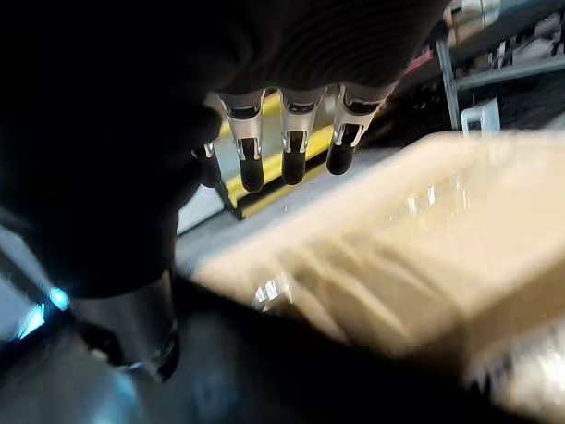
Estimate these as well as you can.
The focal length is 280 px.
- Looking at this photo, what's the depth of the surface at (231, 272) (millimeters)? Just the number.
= 146
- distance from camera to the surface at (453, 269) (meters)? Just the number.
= 0.117
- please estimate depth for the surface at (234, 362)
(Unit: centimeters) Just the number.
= 7.9
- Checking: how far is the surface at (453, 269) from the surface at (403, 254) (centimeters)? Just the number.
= 2.0
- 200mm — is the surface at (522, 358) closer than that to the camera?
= Yes.
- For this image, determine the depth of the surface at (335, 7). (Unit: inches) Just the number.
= 2.2
